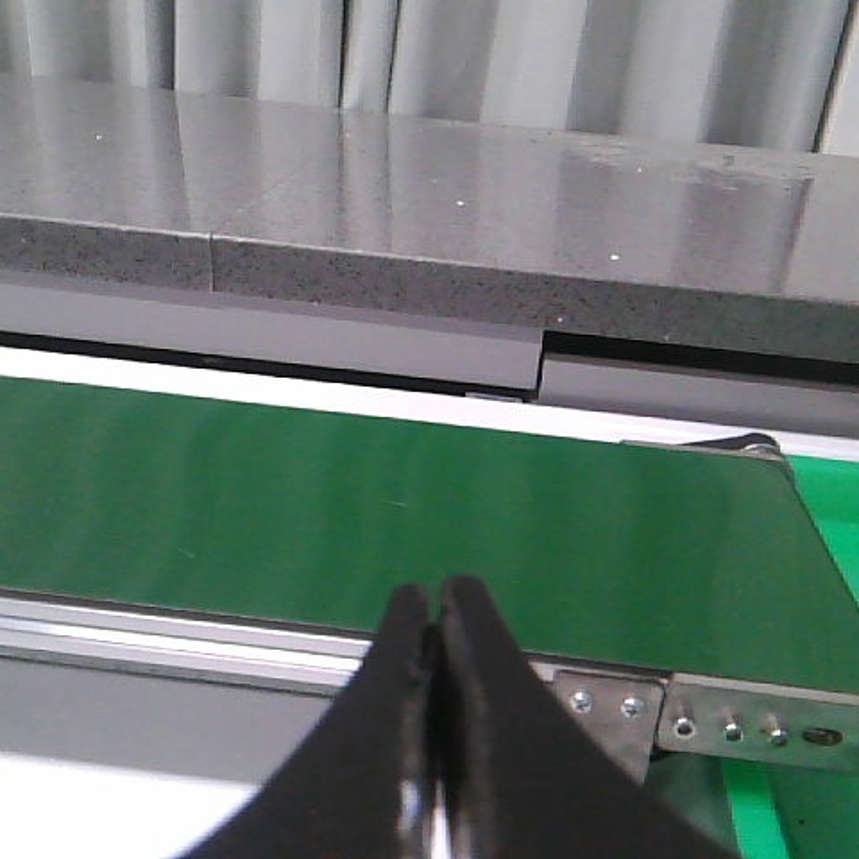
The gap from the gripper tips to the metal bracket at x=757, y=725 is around 198 millimeters.
